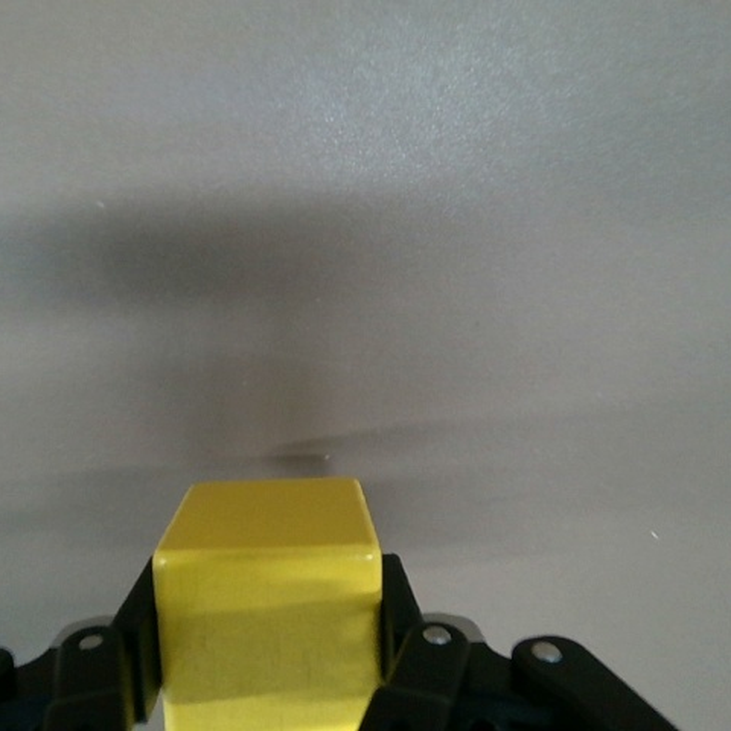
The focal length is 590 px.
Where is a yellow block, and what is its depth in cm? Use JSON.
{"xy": [268, 567], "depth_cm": 12.7}
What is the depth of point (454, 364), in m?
0.186
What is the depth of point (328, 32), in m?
0.158
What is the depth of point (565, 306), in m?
0.180
